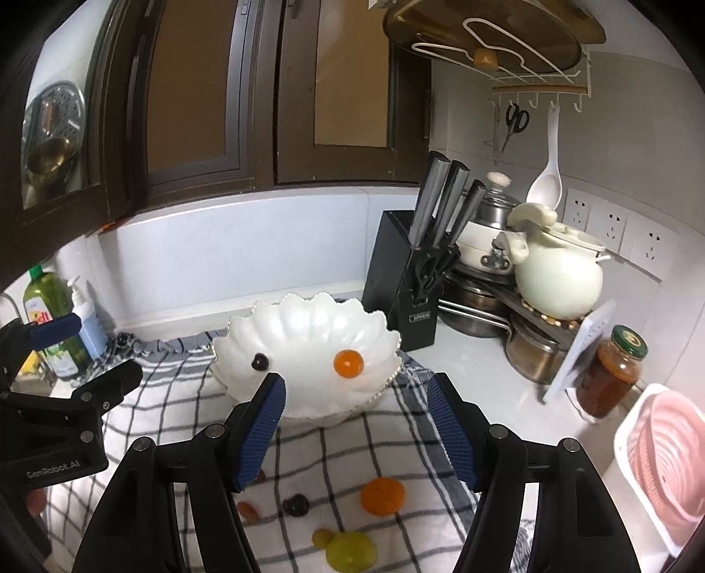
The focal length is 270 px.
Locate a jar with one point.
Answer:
(613, 370)

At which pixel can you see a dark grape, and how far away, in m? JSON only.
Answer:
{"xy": [260, 362], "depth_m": 0.400}

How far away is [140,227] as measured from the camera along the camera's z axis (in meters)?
0.36

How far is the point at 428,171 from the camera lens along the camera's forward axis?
28.6cm

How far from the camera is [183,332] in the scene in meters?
0.47

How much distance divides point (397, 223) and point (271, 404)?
0.36 m

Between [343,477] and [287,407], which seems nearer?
[343,477]

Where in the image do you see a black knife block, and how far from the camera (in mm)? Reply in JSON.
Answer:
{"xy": [406, 282], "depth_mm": 411}

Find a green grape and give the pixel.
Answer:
[351, 551]

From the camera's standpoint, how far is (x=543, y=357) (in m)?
0.37

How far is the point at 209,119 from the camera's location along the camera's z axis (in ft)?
1.41

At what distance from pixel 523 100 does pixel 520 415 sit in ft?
1.84

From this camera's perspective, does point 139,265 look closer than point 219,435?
No

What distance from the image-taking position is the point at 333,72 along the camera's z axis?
0.42 m

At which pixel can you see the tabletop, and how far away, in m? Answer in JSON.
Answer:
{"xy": [476, 366], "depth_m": 0.443}

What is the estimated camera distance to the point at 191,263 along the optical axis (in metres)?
0.44

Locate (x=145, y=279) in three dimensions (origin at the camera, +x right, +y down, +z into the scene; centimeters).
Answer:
(-41.1, -4.8, 41.0)

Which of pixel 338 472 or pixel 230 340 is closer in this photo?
pixel 338 472

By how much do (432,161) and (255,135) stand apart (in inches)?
14.23

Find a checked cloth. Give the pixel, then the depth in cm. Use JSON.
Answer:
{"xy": [176, 397], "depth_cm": 34.5}

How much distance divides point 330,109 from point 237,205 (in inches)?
11.09

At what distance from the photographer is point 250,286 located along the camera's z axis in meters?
0.51

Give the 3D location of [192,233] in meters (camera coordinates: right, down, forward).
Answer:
(-0.296, -0.127, 0.414)
